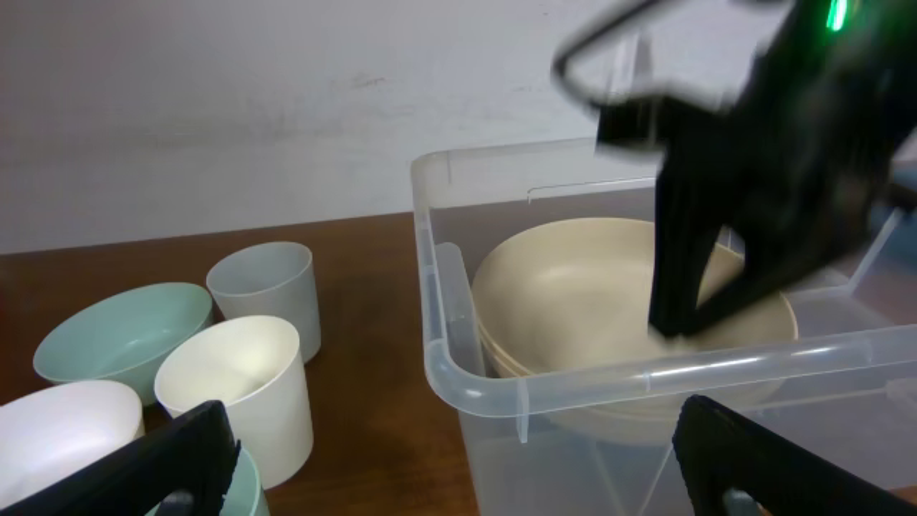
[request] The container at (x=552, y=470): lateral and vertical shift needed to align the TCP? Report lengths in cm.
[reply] right: 3.9 / down: 9.4
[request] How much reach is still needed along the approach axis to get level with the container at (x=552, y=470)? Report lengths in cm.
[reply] 6.5
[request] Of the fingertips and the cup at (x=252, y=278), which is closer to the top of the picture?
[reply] The cup at (x=252, y=278).
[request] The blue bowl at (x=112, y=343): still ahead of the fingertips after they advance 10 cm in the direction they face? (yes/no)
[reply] Yes.
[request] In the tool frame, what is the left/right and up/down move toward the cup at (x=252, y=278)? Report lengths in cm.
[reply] left: 16.5 / down: 10.4
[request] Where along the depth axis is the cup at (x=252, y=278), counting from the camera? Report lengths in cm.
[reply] 36.8
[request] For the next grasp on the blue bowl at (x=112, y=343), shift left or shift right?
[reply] left
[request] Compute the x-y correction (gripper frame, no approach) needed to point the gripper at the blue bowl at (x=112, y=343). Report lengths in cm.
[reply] left: 30.2 / down: 16.9
